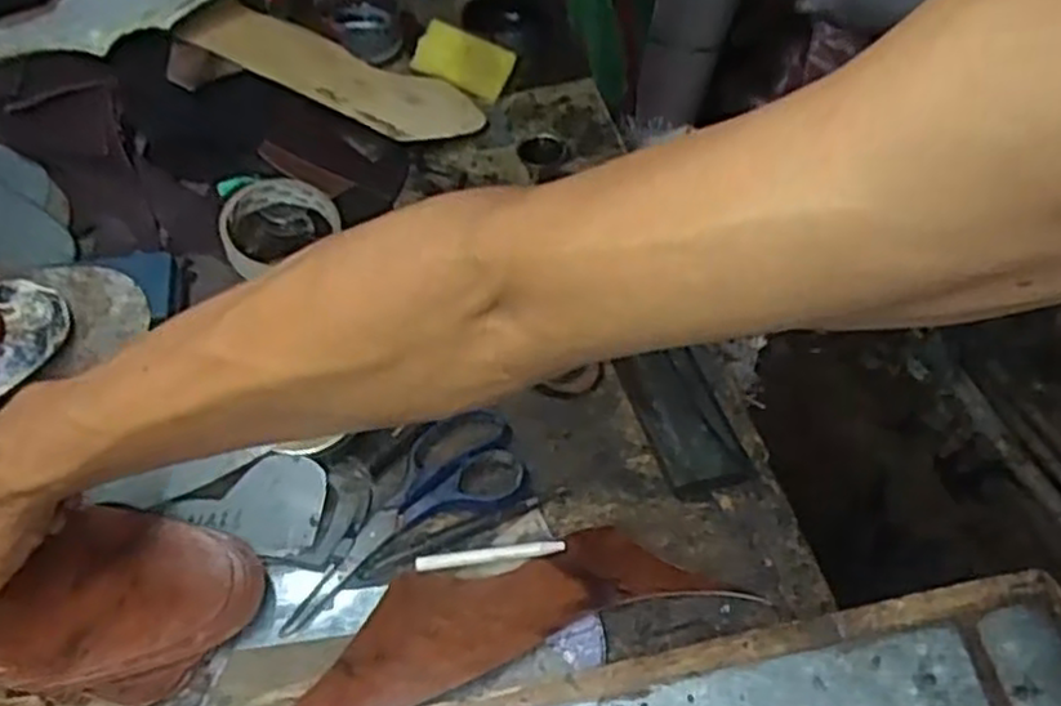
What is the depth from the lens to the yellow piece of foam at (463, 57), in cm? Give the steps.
Edges: (418, 40), (508, 82)
Actual span parallel to the image plane ≈ 9.0 cm
Span in the image = sqrt((508 - 418)^2 + (82 - 40)^2) = 99 px
Focal length ≈ 880 px
Depth = focal length * actual span / span in the image = 880 * 9.0 / 99 = 80.0 cm
